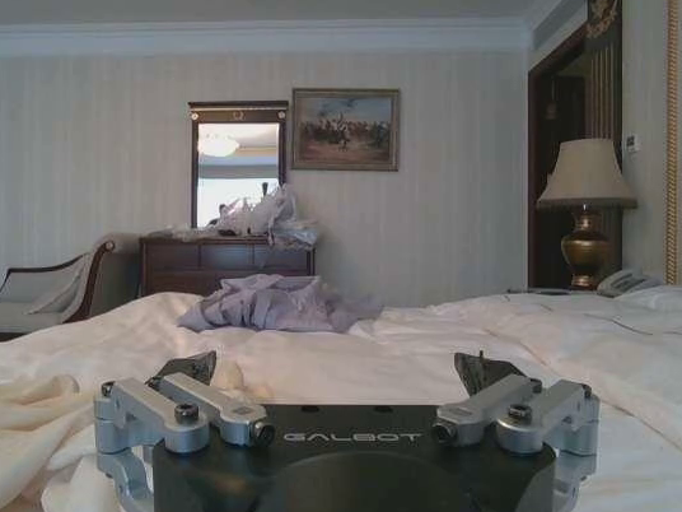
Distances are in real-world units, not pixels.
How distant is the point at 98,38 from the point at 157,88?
23.82 inches

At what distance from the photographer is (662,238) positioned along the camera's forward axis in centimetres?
224.5

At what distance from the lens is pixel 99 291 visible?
3.051 metres

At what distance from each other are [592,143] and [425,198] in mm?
1491

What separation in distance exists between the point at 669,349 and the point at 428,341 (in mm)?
418

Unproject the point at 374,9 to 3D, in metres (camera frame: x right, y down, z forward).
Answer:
(0.237, -1.745, 3.503)

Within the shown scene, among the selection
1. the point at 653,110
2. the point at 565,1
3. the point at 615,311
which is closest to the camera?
the point at 615,311

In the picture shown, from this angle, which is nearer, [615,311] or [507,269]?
[615,311]

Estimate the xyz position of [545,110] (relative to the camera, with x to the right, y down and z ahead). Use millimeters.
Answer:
(1451, -1040, 3611)

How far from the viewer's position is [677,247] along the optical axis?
2.151m

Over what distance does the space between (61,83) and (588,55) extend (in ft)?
11.873

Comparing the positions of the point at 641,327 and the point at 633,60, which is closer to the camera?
the point at 641,327

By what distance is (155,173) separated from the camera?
368.0 centimetres

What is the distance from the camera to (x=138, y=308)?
1.459 metres

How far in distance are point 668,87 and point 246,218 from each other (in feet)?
7.957

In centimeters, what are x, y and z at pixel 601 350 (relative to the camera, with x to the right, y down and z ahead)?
(39.0, 14.2, 77.1)

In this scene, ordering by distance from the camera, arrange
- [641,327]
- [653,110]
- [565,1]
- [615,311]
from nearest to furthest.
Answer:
[641,327], [615,311], [653,110], [565,1]

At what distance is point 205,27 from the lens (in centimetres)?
365.5

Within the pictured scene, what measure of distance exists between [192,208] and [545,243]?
2.558m

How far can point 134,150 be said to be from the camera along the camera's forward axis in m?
3.676

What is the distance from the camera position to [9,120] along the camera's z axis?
3.644 meters

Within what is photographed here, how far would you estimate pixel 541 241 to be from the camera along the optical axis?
3.606 m
